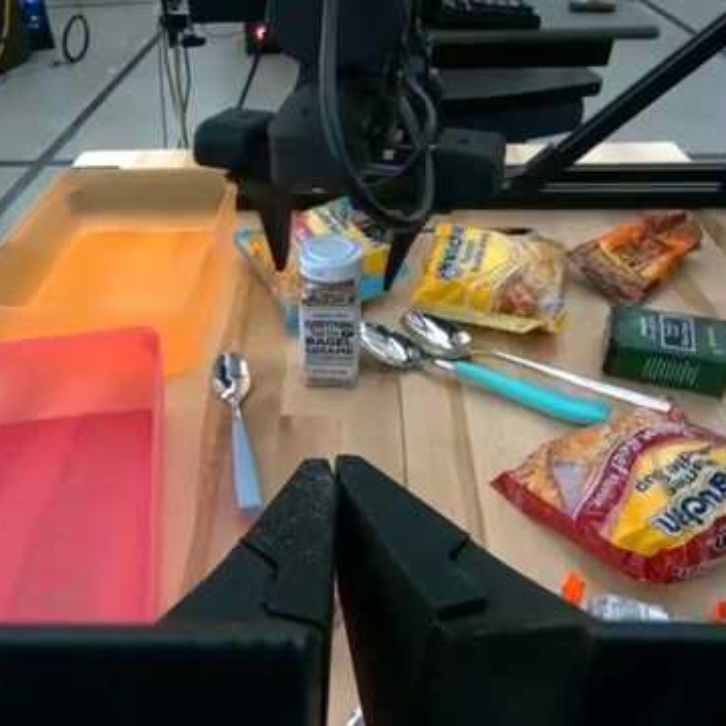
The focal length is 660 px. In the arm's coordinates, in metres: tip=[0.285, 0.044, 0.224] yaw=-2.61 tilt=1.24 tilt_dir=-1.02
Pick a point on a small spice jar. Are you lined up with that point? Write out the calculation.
Small spice jar: at (329, 251)
Where the gripper would land if it went straight down: below the image
Gap right in the image ≈ 0.020 m
Gap up in the image ≈ 0.320 m
Image right, in the arm's axes = (cos(yaw), sin(yaw)) = (cos(-2.61), sin(-2.61)) = (-0.862, -0.507)
Image up, in the arm's axes = (-sin(yaw), cos(yaw)) = (0.507, -0.862)
Move = gap right × image right + gap up × image up = 0.020 × (-0.862, -0.507) + 0.320 × (0.507, -0.862) = (0.145, -0.286) m
Goal = tip + move = (0.285, 0.044) + (0.145, -0.286) = (0.430, -0.242) m
Length of the move = √(0.145² + (-0.286)²) = 0.321 m
Lined up (within 0.02 m)? 0.321 ≥ 0.02, so no
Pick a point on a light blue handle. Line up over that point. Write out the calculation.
Light blue handle: at (557, 404)
Where the gripper would land if it went straight down: below the image
Gap right in the image ≈ 0.171 m
Gap up in the image ≈ 0.259 m
Image right, in the arm's axes = (cos(yaw), sin(yaw)) = (cos(-2.61), sin(-2.61)) = (-0.862, -0.507)
Image up, in the arm's axes = (-sin(yaw), cos(yaw)) = (0.507, -0.862)
Move = gap right × image right + gap up × image up = 0.171 × (-0.862, -0.507) + 0.259 × (0.507, -0.862) = (-0.016, -0.310) m
Goal = tip + move = (0.285, 0.044) + (-0.016, -0.310) = (0.269, -0.266) m
Length of the move = √((-0.016)² + (-0.310)²) = 0.310 m
Lined up to begin with (within 0.02 m)? 0.310 ≥ 0.02, so no
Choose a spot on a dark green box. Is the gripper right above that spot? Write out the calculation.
Dark green box: at (670, 349)
Where the gripper would land if it went straight down: below the image
Gap right in the image ≈ 0.257 m
Gap up in the image ≈ 0.292 m
Image right, in the arm's axes = (cos(yaw), sin(yaw)) = (cos(-2.61), sin(-2.61)) = (-0.862, -0.507)
Image up, in the arm's axes = (-sin(yaw), cos(yaw)) = (0.507, -0.862)
Move = gap right × image right + gap up × image up = 0.257 × (-0.862, -0.507) + 0.292 × (0.507, -0.862) = (-0.073, -0.382) m
Goal = tip + move = (0.285, 0.044) + (-0.073, -0.382) = (0.212, -0.338) m
Length of the move = √((-0.073)² + (-0.382)²) = 0.389 m
Lined up (within 0.02 m)? 0.389 ≥ 0.02, so no
